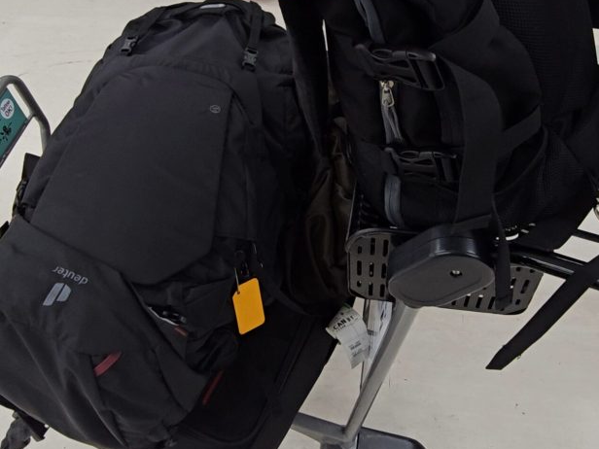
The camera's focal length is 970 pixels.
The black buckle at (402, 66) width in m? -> approximately 0.04 meters
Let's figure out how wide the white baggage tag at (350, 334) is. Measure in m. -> approximately 0.05 meters
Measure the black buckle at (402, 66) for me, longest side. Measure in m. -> approximately 0.09 meters
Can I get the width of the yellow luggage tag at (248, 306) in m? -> approximately 0.04 meters
